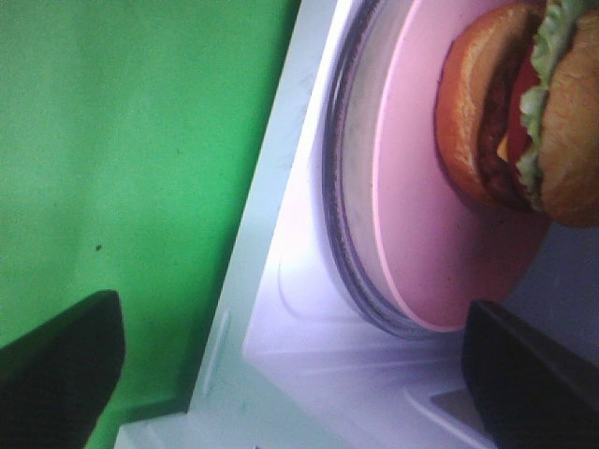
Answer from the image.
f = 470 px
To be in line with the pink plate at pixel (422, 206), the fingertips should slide 2.7 inches to the right.
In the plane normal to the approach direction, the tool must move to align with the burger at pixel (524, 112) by 3.8 inches to the right and 1.5 inches up.
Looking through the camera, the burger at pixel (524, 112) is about 7.9 inches away.
